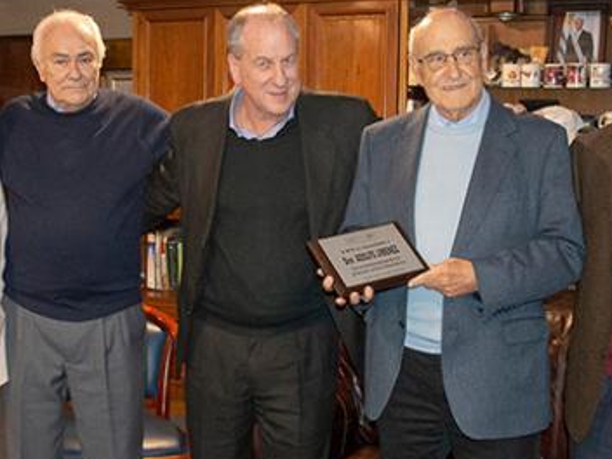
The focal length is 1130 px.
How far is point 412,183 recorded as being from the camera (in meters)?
2.41

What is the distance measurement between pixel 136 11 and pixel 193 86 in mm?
476

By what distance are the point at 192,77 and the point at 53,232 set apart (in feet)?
9.00

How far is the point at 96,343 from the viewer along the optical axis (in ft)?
9.21

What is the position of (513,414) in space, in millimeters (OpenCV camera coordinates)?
(425, 380, 2342)

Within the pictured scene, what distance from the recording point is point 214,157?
8.59 feet

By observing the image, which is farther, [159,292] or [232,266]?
[159,292]

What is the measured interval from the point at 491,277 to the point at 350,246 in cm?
30

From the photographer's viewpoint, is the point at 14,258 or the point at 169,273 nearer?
the point at 14,258

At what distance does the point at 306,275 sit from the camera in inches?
102

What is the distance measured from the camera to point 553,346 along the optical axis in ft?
11.0

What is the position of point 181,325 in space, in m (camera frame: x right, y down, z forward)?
(-0.30, 0.24, 2.73)

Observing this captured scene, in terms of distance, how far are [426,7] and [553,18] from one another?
552 mm

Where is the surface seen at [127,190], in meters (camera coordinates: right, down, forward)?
(-0.45, -0.10, 2.81)

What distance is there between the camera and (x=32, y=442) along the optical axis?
2.89 meters

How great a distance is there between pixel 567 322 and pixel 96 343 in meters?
1.43

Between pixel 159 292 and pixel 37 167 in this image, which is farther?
pixel 159 292

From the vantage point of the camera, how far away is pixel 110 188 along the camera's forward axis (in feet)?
9.12

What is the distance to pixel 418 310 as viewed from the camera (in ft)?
7.96

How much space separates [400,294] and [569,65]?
286 centimetres

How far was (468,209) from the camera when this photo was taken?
2345mm
